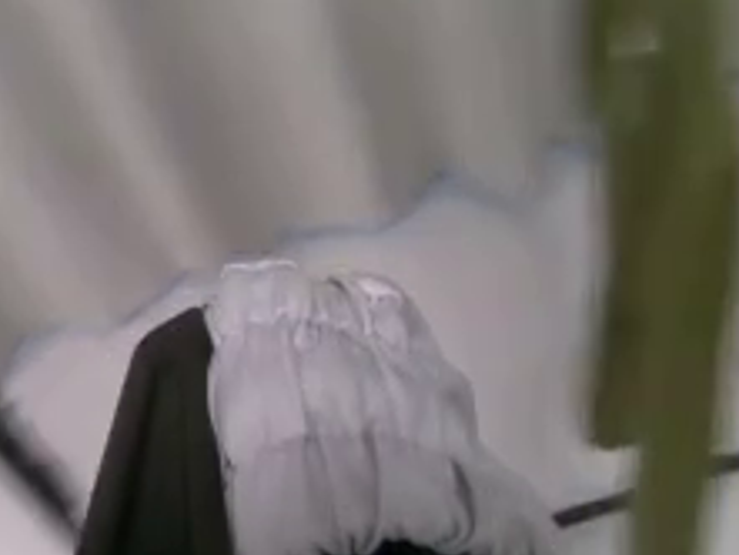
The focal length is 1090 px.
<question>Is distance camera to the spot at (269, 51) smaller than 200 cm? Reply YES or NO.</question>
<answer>YES</answer>
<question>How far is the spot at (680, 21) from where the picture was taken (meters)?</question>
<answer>Around 0.617 m</answer>
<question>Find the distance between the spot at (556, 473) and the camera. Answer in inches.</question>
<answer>Around 53.1 in</answer>
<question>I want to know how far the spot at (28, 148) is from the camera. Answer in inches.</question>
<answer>Around 52.5 in</answer>
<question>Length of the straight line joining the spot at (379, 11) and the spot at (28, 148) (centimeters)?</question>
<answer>Around 46.5 cm</answer>
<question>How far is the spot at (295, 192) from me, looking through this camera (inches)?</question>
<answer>Around 62.2 in</answer>
